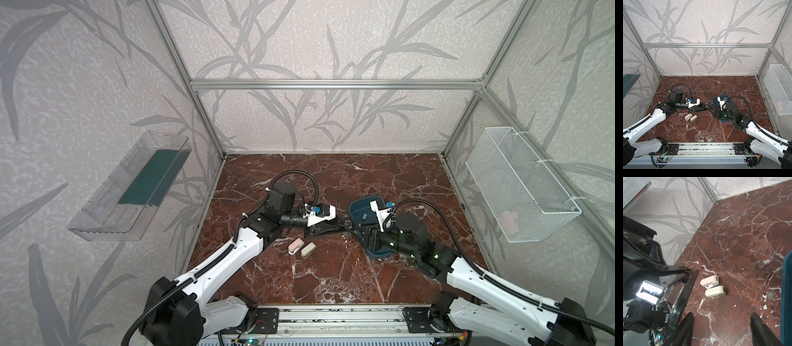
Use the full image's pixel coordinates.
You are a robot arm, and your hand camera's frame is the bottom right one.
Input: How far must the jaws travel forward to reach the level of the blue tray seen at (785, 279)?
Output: roughly 0.09 m
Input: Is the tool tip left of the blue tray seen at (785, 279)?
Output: yes
